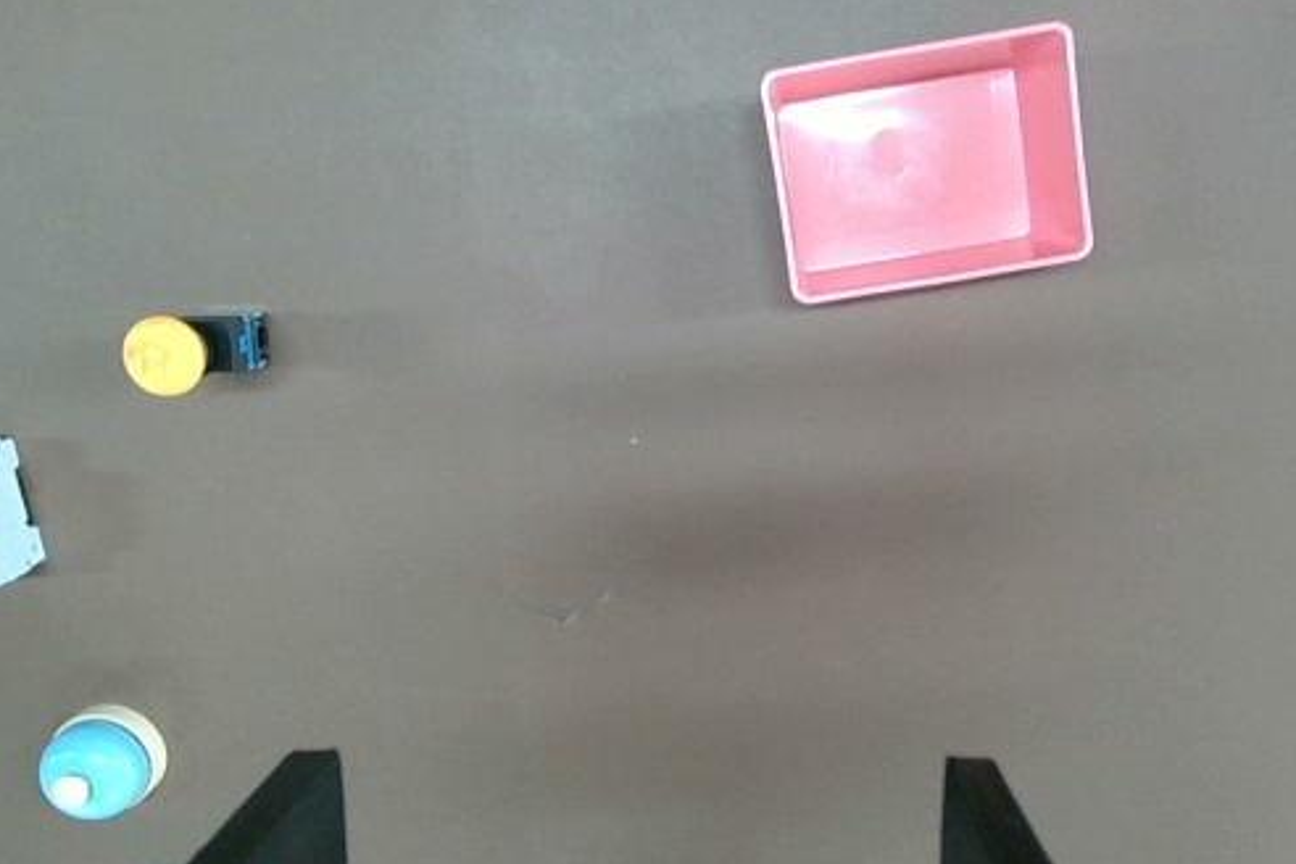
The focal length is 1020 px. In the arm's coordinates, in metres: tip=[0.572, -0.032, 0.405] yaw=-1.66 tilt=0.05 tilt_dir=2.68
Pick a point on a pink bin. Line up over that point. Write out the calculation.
Pink bin: at (928, 164)
Going straight down, the gripper lands at: (708, 397)
Error right in the picture ≈ 0.118 m
Error up in the picture ≈ 0.124 m
Picture right, in the arm's axes = (cos(yaw), sin(yaw)) = (cos(-1.66), sin(-1.66)) = (-0.089, -0.996)
Picture up, in the arm's axes = (-sin(yaw), cos(yaw)) = (0.996, -0.089)
Move = error right · picture right + error up · picture up = 0.118 · (-0.089, -0.996) + 0.124 · (0.996, -0.089) = (0.113, -0.129) m
Target = tip + move = (0.572, -0.032) + (0.113, -0.129) = (0.685, -0.161) m
Distance to move = √(0.113² + (-0.129)²) = 0.171 m
Already lined up (within 0.02 m)? 0.171 ≥ 0.02, so no
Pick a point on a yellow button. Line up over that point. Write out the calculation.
Yellow button: at (167, 356)
Going straight down, the gripper lands at: (708, 397)
Error right in the picture ≈ -0.259 m
Error up in the picture ≈ 0.035 m
Picture right, in the arm's axes = (cos(yaw), sin(yaw)) = (cos(-1.66), sin(-1.66)) = (-0.089, -0.996)
Picture up, in the arm's axes = (-sin(yaw), cos(yaw)) = (0.996, -0.089)
Move = error right · picture right + error up · picture up = -0.259 · (-0.089, -0.996) + 0.035 · (0.996, -0.089) = (0.058, 0.255) m
Target = tip + move = (0.572, -0.032) + (0.058, 0.255) = (0.630, 0.223) m
Distance to move = √(0.058² + 0.255²) = 0.262 m
Already lined up (within 0.02 m)? 0.262 ≥ 0.02, so no
